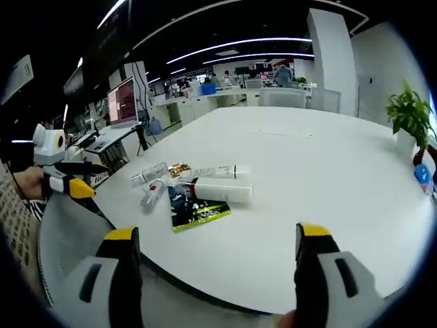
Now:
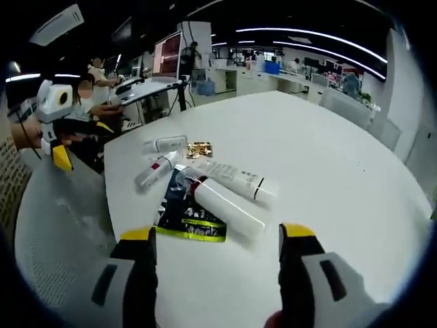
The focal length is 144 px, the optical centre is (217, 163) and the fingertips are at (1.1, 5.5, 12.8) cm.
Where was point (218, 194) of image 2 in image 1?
[211, 185]
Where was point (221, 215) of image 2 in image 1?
[220, 196]
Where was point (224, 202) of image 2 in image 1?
[218, 187]
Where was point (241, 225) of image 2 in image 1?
[236, 195]
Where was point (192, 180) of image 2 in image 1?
[187, 184]
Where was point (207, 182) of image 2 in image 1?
[199, 180]
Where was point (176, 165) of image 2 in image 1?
[168, 184]
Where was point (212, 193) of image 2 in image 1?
[206, 186]
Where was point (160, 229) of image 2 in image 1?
[180, 227]
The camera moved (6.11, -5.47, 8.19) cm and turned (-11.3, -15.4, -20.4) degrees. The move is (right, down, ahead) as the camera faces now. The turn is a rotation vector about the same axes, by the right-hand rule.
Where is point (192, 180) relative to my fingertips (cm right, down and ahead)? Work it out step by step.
Match in image 1: (187, 184)
Lens distortion: small
With the camera's turn undone = (187, 184) rotated by (11.3, 15.4, 20.4) degrees = (225, 151)
Disparity in x = 225 - 192 = 33 px
Pixels from centre = 225 - 217 = 8 px
Depth = (focal length * move right - pixels from centre * move ahead) / disparity = (144 * 6.11 - 8 * 8.19) / 33 = (879.84 - 65.52) / 33 = 814.32 / 33 = 24.7 cm
Right of the camera = (x - centre x) * depth / focal length = (192 - 217) * 24.7 / 144 = -4.3 cm
Down from the camera = (y - centre y) * depth / focal length = (180 - 163) * 24.7 / 144 = 2.9 cm
Offset = (right, down, depth) - fingertips = (-4.3, 2.9, 24.7) - (1.1, 5.5, 12.8) = (-5.4, -2.6, 11.9) cm
If I closed now, would that point be between the fingertips? no
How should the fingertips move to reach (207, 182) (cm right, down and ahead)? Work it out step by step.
Match in image 1: (199, 180)
Lens distortion: small
With the camera's turn undone = (199, 180) rotated by (11.3, 15.4, 20.4) degrees = (237, 151)
Disparity in y = 151 - 182 = -31 px
Pixels from centre = 151 - 163 = -12 px
Depth = (focal length * move down - pixels from centre * move ahead) / disparity = (144 * (-5.47) - (-12) * 8.19) / (-31) = (-787.68 - (-98.28)) / (-31) = -689.4 / (-31) = 22.2 cm
Right of the camera = (x - centre x) * depth / focal length = (207 - 217) * 22.2 / 144 = -1.5 cm
Down from the camera = (y - centre y) * depth / focal length = (182 - 163) * 22.2 / 144 = 2.9 cm
Offset = (right, down, depth) - fingertips = (-1.5, 2.9, 22.2) - (1.1, 5.5, 12.8) = (-2.6, -2.6, 9.4) cm
If I closed now, would that point be between the fingertips? no
